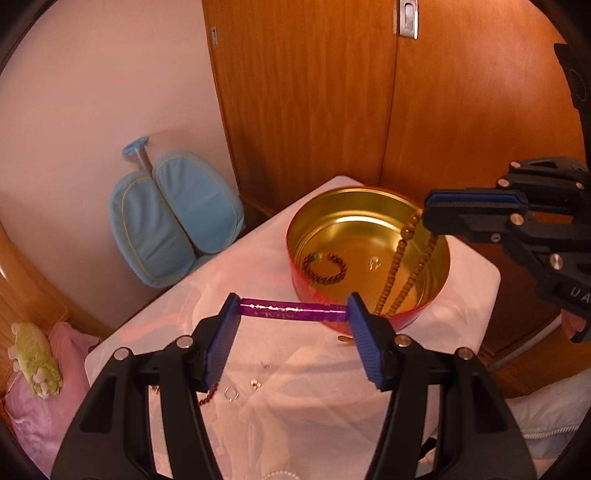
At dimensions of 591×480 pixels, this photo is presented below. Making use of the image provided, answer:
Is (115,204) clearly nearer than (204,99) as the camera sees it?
Yes

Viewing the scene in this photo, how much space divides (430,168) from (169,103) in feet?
3.007

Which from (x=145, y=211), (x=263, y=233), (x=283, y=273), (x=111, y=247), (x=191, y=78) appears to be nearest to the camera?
(x=283, y=273)

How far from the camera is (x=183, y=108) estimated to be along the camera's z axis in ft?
2.374

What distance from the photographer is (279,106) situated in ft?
2.044

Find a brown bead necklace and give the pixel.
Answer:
(397, 266)

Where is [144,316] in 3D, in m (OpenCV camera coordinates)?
(-0.282, 0.141, 0.344)

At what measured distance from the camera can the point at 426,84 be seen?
1.044ft

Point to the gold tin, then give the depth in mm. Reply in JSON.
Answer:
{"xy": [369, 221], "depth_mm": 454}

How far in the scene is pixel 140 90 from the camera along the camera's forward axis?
545mm

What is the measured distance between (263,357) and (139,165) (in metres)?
0.797

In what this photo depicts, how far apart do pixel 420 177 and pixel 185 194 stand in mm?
673

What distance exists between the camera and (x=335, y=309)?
0.115 metres

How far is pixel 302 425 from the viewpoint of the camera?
0.230m

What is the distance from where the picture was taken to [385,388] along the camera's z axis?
2.41 inches

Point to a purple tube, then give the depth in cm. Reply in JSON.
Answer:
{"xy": [284, 311], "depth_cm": 11.5}

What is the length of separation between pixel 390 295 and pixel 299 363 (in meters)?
0.183

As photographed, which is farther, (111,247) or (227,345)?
(111,247)

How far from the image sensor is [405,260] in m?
0.391

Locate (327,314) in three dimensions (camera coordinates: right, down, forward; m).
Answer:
(0.018, 0.038, 0.114)
